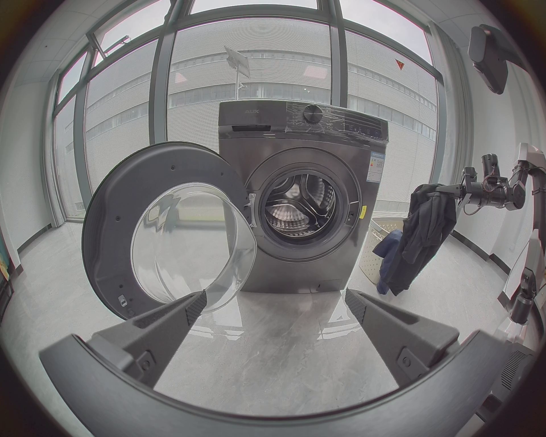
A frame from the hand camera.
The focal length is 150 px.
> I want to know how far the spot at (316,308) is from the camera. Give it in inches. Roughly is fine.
25 inches
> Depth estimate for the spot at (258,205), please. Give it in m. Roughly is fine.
0.52 meters
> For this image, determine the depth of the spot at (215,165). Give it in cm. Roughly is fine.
32 centimeters
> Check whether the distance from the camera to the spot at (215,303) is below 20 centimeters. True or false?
False
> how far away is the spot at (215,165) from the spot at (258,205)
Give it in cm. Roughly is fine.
23 centimeters
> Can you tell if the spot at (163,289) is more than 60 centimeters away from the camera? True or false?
False
